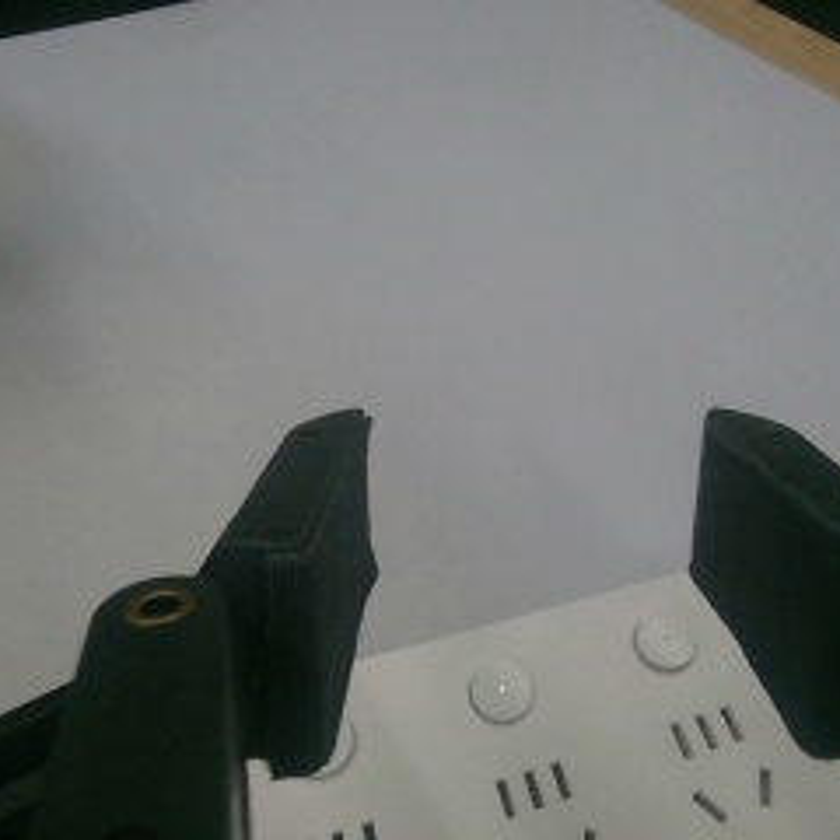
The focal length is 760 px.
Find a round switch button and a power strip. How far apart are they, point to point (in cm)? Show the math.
Round switch button: at (498, 691), depth: about 17.6 cm
Power strip: at (568, 726), depth: about 17.3 cm
Offset across the image: about 1.7 cm
Depth offset = 17.6 - 17.3 = 0.3 cm
Straight-line distance = sqrt(offset across the image^2 + depth offset^2) = sqrt(1.7^2 + 0.3^2) = 1.7 cm
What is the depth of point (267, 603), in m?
0.070
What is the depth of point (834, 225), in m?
0.349
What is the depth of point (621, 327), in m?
0.302
